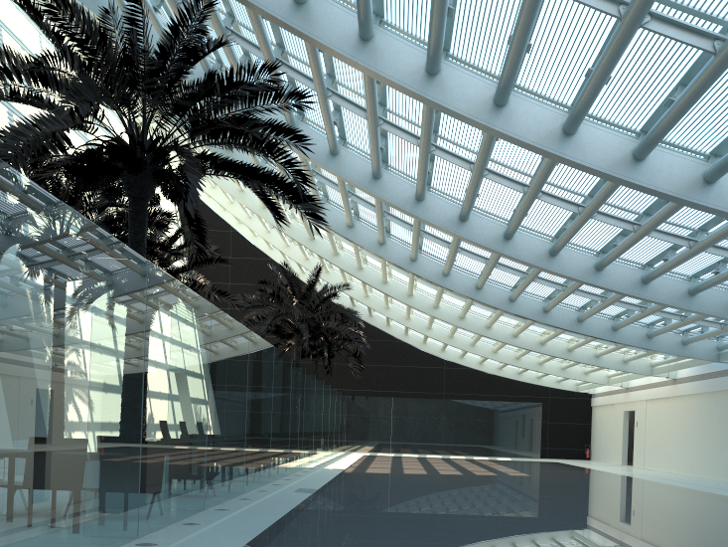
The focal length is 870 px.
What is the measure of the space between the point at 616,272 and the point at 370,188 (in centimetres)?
514

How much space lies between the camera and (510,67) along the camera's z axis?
10.4m

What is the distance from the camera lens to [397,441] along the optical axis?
39.9m

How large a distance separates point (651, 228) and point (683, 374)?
16.0 metres

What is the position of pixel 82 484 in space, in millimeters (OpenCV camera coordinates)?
(-2187, 1631, 6654)

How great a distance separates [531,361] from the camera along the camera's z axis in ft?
115

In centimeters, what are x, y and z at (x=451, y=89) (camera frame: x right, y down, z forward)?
(113, -231, 1164)

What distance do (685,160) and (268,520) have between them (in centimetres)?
698

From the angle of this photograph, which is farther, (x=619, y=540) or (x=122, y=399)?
(x=619, y=540)

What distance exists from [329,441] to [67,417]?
81.8 ft

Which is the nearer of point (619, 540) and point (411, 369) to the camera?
point (619, 540)

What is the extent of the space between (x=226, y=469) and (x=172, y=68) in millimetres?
5501

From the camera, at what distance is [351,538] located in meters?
8.84

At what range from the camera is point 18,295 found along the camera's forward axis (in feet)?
18.5

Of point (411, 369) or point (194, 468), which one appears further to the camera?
point (411, 369)

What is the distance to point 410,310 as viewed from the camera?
33.4 meters

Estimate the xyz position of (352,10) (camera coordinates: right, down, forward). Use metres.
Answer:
(-0.14, -3.32, 11.98)

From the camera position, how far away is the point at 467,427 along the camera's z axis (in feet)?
131

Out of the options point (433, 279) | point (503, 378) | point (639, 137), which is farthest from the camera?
point (503, 378)

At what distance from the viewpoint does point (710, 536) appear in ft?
33.0

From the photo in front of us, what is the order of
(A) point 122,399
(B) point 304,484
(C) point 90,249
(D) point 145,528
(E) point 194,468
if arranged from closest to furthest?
1. (C) point 90,249
2. (A) point 122,399
3. (D) point 145,528
4. (E) point 194,468
5. (B) point 304,484

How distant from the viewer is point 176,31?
1223 cm

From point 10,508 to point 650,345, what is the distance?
796 inches
